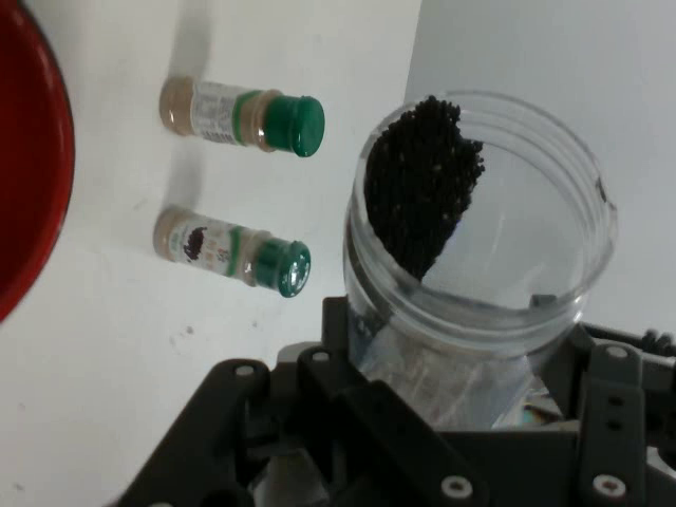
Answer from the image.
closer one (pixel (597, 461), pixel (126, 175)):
Pixel (597, 461).
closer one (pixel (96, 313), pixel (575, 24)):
Pixel (96, 313).
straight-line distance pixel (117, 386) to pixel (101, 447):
0.04 metres.
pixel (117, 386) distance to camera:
0.43 metres.
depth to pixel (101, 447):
0.43 metres.
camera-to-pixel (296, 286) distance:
0.41 metres.
